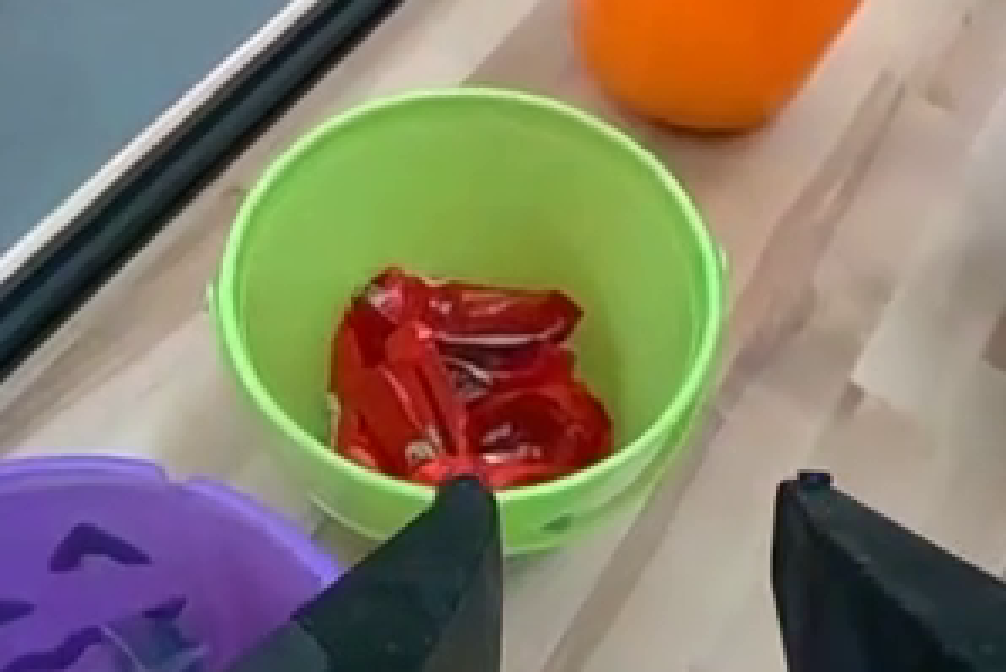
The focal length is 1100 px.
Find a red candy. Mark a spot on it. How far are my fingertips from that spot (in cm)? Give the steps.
Where the fingertips would meet: at (644, 526), depth ≈ 11.0 cm
Red candy: at (460, 396), depth ≈ 38.8 cm
Forward = object depth - fingertip depth = 38.8 - 11.0 = 27.8 cm
Right of the fingertips ≈ -3.9 cm
Down from the fingertips ≈ 0.3 cm
Distance = √(forward² + right² + down²) = √(27.8² + (-3.9)² + 0.3²) = 28.1 cm
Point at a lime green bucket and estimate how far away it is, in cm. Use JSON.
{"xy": [470, 184], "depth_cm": 38.7}
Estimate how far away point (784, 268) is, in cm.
48.1
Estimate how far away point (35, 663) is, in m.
0.33
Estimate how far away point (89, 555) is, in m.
0.29
